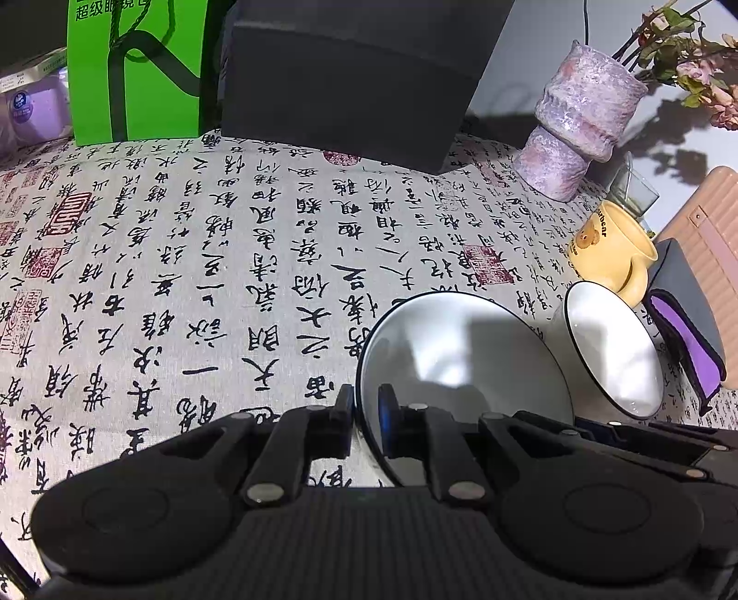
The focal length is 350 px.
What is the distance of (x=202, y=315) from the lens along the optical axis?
0.199m

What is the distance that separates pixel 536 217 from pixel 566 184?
108mm

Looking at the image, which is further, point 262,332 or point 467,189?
point 467,189

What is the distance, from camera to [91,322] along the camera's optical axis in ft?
0.560

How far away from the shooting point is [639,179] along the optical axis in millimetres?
418

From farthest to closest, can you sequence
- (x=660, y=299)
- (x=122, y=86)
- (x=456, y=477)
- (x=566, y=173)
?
(x=566, y=173) > (x=660, y=299) > (x=122, y=86) > (x=456, y=477)

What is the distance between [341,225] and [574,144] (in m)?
0.358

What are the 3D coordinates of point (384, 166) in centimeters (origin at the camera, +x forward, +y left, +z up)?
(36.3, -2.0, 15.7)

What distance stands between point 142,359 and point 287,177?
21.1cm

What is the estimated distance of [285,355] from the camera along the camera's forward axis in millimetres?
199

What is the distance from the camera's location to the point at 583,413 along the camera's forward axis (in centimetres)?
18.5

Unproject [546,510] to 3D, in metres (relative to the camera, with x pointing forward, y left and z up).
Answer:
(0.049, -0.033, -0.037)

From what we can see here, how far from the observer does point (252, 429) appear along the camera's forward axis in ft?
0.284

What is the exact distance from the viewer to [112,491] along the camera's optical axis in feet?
0.156

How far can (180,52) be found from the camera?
0.777ft

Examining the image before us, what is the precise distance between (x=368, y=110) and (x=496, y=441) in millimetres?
339

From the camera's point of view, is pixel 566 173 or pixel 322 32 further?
pixel 566 173

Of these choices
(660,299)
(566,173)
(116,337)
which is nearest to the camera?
(116,337)

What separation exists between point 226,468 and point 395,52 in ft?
1.150

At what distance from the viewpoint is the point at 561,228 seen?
0.406 m

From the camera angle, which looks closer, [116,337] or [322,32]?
[116,337]

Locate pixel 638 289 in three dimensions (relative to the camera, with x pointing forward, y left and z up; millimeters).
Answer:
(267, -272, 18)

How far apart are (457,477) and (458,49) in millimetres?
354
